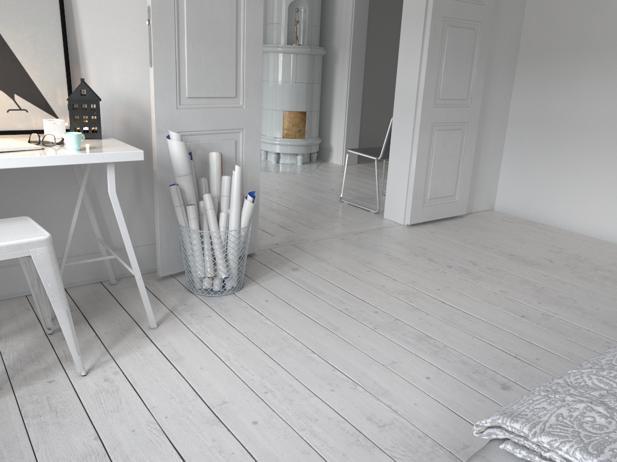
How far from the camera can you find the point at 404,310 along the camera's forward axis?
2.61 m

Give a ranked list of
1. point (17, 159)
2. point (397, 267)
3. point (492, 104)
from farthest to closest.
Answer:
point (492, 104), point (397, 267), point (17, 159)

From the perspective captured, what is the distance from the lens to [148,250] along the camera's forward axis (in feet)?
9.48

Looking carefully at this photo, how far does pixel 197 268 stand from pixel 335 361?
880 mm

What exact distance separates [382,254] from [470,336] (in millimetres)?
1097

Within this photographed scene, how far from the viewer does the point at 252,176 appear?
10.1 feet

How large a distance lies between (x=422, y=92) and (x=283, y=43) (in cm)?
274

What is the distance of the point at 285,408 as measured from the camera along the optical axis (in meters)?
1.81

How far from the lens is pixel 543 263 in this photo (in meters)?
3.37

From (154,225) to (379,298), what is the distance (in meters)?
1.26

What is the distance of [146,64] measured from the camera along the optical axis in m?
2.62

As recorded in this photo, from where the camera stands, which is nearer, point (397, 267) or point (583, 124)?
point (397, 267)

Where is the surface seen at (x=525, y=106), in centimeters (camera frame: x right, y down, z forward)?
(176, -100, 434)

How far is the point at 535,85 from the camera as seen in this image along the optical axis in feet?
13.9

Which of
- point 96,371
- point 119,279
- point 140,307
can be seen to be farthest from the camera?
point 119,279

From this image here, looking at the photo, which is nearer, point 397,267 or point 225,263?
point 225,263

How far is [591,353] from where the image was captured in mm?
2282

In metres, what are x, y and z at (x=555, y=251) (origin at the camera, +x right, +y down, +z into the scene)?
(1.68, 0.15, 3.62)

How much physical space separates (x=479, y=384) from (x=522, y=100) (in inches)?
120

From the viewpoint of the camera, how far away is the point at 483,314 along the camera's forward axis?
8.56 ft

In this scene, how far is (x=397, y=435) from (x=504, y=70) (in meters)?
3.47

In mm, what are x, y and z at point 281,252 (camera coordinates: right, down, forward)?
(-171, 145, 3334)
